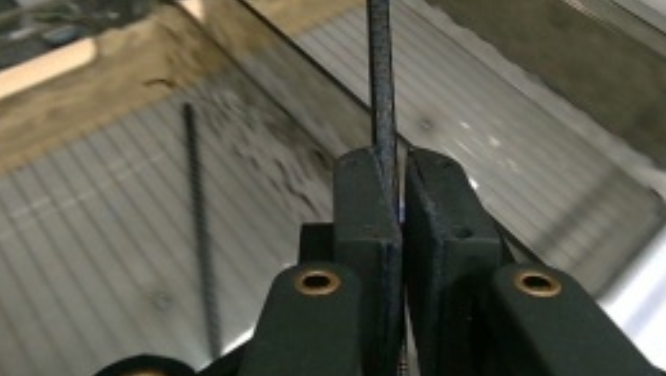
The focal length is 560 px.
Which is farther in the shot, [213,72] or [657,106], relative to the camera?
[657,106]

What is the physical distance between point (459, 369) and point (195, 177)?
23.7 cm

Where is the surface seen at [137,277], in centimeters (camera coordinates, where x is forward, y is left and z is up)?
(26.6, 9.2, -4.2)

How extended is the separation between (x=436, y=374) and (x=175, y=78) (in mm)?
281

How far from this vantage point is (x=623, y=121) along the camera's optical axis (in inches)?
12.71

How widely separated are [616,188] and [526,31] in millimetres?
110

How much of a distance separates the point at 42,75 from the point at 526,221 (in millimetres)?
267

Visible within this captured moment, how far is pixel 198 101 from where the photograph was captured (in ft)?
1.017

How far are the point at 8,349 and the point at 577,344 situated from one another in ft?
0.829

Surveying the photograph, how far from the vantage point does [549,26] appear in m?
0.326

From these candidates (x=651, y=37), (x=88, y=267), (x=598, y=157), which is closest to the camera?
(x=88, y=267)

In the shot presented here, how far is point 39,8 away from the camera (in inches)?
10.15

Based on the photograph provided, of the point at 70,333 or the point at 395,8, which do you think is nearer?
the point at 70,333

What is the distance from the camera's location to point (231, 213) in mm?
289

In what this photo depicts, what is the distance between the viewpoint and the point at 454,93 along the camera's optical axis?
1.159 ft

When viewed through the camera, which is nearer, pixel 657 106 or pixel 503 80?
pixel 657 106

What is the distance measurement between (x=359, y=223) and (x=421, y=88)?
0.935 feet

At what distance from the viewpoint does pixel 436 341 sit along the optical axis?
8.1cm

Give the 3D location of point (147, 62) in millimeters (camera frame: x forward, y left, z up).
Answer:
(317, 106, 72)

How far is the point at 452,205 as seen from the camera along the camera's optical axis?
8.6 centimetres

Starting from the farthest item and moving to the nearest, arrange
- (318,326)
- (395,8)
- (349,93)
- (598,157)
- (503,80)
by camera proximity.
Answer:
(395,8)
(503,80)
(598,157)
(349,93)
(318,326)

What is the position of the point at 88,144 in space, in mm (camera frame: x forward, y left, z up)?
(305, 134, 24)

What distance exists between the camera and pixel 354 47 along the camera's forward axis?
0.371m
